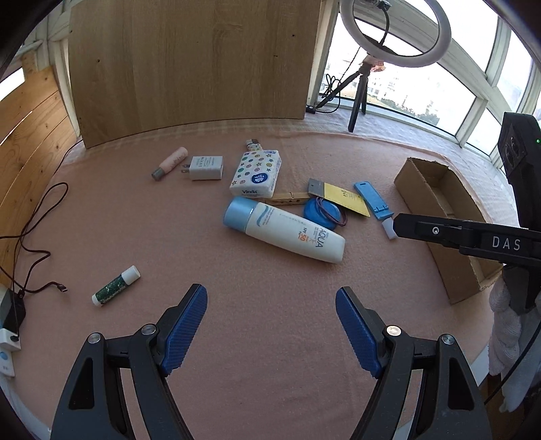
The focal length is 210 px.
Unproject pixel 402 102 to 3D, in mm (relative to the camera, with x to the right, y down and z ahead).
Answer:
(493, -483, 557)

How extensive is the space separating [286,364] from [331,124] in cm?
50.3

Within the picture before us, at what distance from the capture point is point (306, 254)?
0.229 m

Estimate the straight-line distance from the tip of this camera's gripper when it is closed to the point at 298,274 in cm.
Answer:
10.3

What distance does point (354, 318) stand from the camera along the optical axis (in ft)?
0.279

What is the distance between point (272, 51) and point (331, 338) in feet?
1.618

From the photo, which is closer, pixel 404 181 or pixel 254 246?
pixel 254 246

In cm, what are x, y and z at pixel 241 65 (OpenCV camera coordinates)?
(-6.2, -33.4, 32.0)

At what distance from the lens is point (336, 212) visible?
26.7 cm

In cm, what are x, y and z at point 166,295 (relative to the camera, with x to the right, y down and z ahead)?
(-11.2, 6.9, 19.5)

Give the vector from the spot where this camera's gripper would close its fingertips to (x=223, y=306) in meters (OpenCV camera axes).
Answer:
(-0.049, 0.042, 0.068)

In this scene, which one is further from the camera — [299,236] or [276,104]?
[276,104]

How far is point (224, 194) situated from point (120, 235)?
159mm

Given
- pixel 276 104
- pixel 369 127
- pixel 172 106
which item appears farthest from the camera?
pixel 369 127

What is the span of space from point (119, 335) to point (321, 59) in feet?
2.125

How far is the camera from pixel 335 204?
0.288 metres

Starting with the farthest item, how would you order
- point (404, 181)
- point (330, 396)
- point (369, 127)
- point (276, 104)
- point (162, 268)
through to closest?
point (369, 127)
point (276, 104)
point (404, 181)
point (162, 268)
point (330, 396)

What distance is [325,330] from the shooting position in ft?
0.640

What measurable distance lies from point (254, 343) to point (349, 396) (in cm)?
11.9

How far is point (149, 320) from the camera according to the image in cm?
17.7

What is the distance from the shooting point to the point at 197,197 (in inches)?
10.74

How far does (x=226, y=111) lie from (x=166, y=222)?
291mm

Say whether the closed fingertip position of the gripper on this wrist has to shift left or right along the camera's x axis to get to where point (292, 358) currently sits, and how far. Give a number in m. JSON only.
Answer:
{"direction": "right", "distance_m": 0.020}

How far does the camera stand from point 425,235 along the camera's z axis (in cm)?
11.9

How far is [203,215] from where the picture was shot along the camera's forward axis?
0.258m

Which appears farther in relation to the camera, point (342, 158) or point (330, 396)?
point (342, 158)

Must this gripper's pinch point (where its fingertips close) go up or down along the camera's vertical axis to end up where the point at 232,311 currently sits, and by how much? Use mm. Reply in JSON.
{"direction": "down", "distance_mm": 46}
